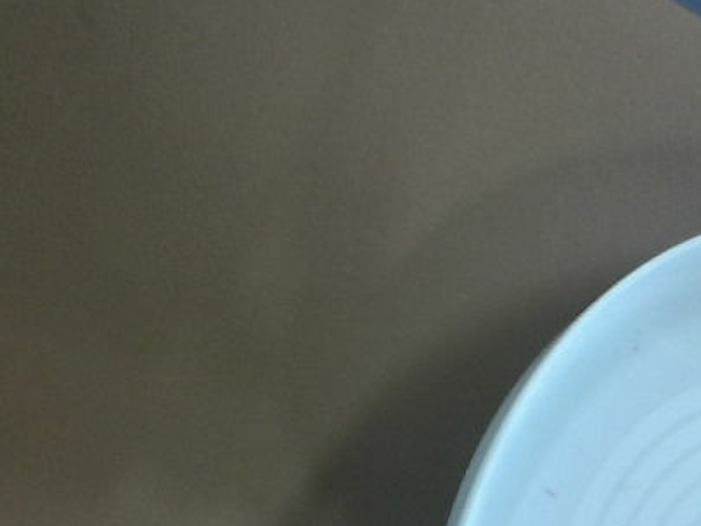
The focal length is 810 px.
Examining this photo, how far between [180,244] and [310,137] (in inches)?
1.42

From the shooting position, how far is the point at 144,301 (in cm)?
16.9

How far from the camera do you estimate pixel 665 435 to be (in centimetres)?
18.6

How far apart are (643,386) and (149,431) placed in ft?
0.362

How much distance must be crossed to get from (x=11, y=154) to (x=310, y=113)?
6.1cm

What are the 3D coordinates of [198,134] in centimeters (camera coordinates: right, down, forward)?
(-3.2, -2.7, 16.9)

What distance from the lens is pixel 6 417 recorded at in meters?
0.164

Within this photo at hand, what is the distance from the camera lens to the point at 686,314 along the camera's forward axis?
183 millimetres

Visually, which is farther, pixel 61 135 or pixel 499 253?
pixel 499 253

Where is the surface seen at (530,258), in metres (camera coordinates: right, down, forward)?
(0.043, -0.001, 0.190)

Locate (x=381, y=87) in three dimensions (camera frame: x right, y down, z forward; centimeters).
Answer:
(0.7, -3.9, 17.8)

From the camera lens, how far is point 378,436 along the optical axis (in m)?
0.184

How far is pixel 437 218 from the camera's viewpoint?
184 millimetres

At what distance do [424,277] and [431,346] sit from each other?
0.053 feet

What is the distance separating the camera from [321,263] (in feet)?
0.583

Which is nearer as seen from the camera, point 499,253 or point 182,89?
point 182,89

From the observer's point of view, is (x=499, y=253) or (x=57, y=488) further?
(x=499, y=253)

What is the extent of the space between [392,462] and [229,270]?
0.191 ft

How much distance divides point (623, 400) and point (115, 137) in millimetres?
125

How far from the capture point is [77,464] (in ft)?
0.552

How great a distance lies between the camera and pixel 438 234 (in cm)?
18.4
